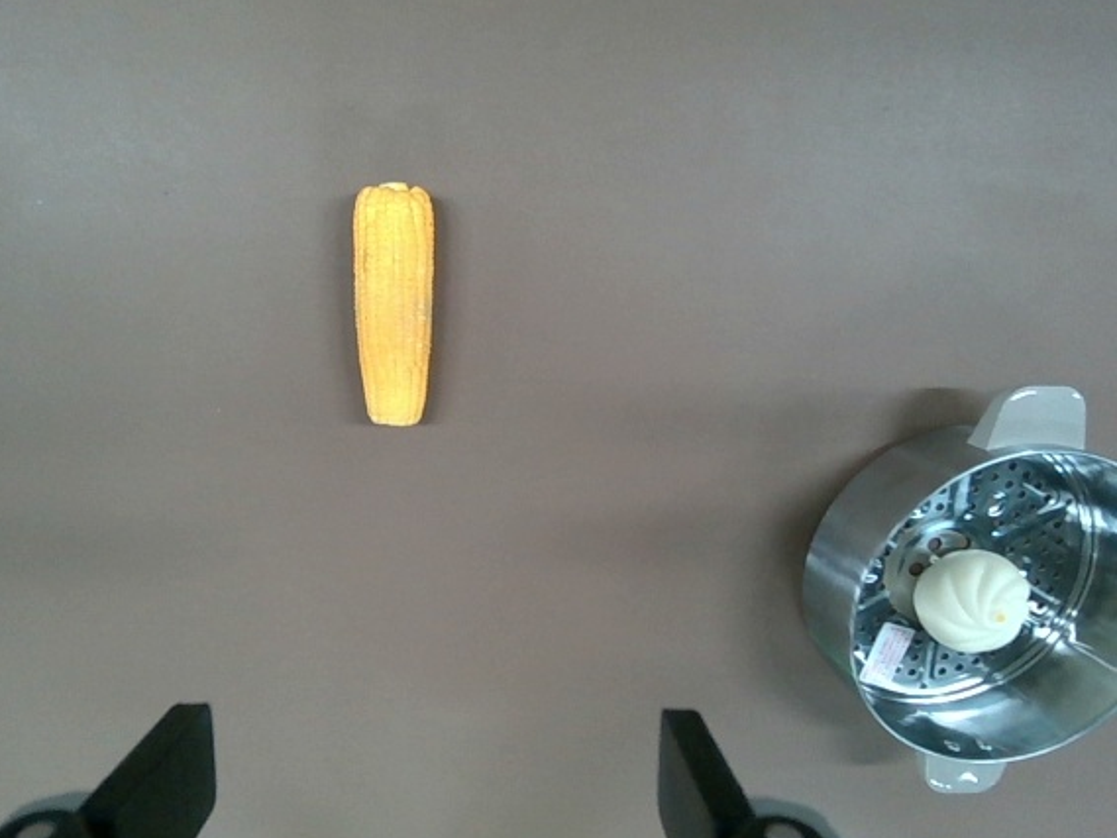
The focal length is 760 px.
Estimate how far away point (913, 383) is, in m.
0.553
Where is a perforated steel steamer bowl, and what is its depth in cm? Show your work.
Location: (1010, 487)
Edge pixels: (907, 441), (1067, 743)
Size in pixels = sqrt((1067 - 907)**2 + (743 - 441)**2) = 342 px
Actual size ~ 25.4 cm
Depth = focal length * actual size / size in pixels = 760 * 25.4 / 342 = 56.4 cm
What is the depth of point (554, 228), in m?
0.512
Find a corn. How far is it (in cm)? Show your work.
Location: (395, 232)
Edge pixels: (393, 183), (393, 424)
Size in pixels = 424 - 183 = 241 px
Actual size ~ 15.2 cm
Depth = focal length * actual size / size in pixels = 760 * 15.2 / 241 = 47.9 cm
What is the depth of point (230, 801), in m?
0.618
